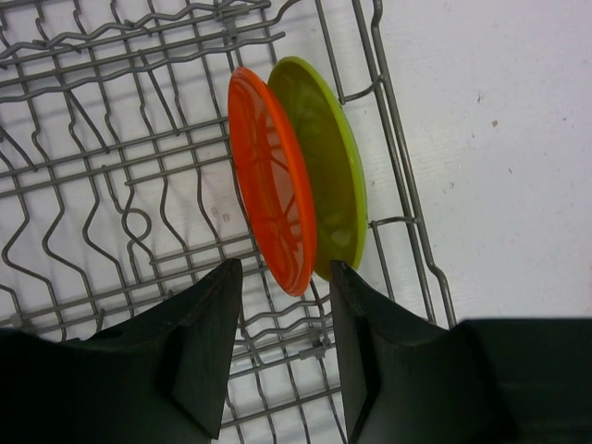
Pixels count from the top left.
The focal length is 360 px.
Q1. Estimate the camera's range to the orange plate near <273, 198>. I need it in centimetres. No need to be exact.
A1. 22

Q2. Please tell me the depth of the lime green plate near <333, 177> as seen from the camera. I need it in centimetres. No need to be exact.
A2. 19

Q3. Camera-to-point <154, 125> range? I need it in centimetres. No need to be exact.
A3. 30

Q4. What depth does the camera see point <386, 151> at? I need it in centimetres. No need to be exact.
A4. 32

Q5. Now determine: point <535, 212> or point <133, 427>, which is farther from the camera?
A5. point <535, 212>

